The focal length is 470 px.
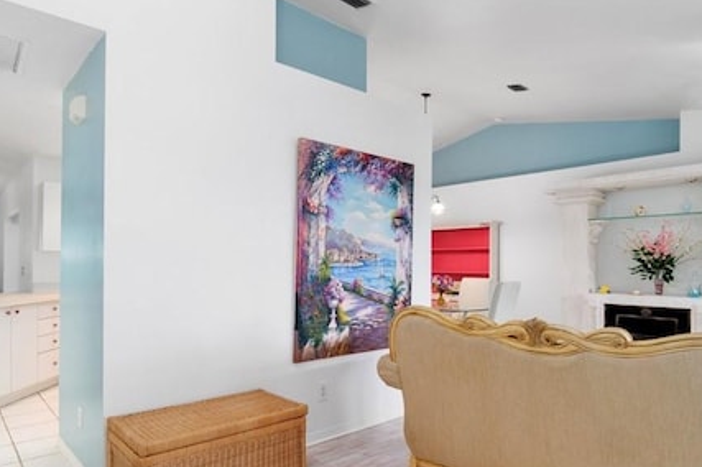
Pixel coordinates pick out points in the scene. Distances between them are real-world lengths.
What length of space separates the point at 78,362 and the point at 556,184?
5966 mm

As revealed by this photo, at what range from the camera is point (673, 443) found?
1689mm

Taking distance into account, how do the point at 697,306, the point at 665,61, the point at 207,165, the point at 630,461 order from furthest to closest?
the point at 697,306
the point at 665,61
the point at 207,165
the point at 630,461

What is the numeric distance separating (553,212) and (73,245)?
5.81m

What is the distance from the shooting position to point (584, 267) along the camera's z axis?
597 centimetres

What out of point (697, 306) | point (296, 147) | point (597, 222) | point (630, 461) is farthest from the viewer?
point (597, 222)

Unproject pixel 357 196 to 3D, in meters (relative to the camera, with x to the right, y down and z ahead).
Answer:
(0.03, -0.27, 3.55)

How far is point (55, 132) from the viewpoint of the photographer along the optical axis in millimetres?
4802

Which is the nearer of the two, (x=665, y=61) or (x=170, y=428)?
(x=170, y=428)

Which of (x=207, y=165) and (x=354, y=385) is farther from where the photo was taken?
(x=354, y=385)

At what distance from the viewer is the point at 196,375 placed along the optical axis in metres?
2.56

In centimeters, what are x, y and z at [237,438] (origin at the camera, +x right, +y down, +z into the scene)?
(-57, 102, 221)

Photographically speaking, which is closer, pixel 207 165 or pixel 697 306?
pixel 207 165

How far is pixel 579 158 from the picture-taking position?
650 centimetres

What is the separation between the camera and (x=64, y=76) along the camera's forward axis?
2.90 metres

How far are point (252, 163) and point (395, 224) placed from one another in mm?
1379

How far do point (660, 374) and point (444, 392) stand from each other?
92cm

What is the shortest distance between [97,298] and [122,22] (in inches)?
56.6

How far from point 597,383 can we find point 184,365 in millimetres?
1995

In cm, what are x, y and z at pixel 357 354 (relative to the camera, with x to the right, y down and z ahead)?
(4, 93, 355)

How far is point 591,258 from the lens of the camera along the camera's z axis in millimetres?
6048

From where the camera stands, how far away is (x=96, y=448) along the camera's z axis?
2.30 metres

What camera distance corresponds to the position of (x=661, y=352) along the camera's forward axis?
1712 millimetres
